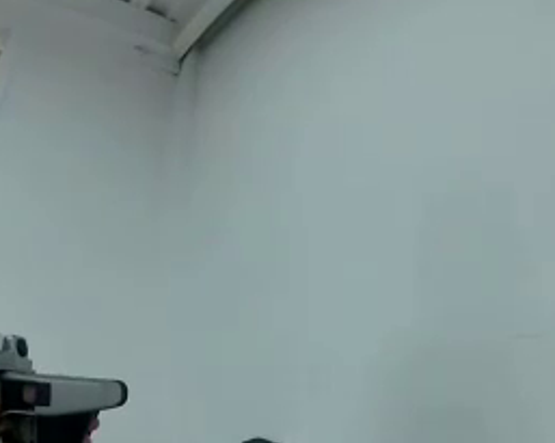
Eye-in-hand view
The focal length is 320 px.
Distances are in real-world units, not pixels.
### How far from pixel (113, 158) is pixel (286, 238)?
1.25 m

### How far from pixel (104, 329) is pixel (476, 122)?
1.73 m

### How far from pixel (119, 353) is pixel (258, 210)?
1.00 m

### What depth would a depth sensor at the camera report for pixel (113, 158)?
1.87 m

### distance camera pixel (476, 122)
0.69 m

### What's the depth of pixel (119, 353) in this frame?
1.55 m

